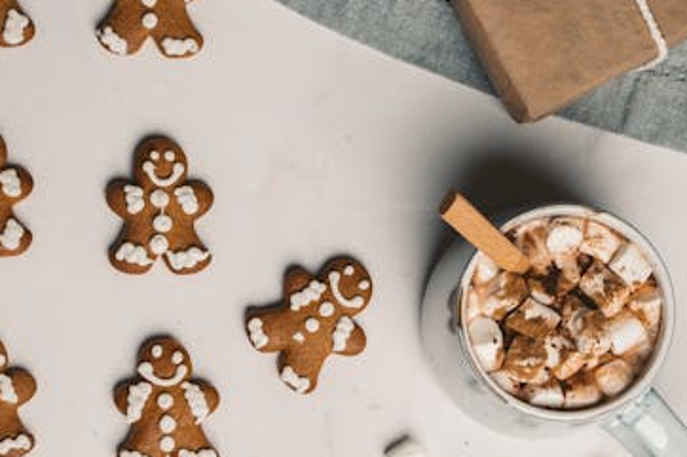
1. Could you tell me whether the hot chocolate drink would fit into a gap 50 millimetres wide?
No.
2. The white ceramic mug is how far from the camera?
834 millimetres.
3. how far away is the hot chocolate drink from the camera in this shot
837 millimetres.
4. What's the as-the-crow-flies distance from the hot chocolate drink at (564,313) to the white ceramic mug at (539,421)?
47 millimetres.
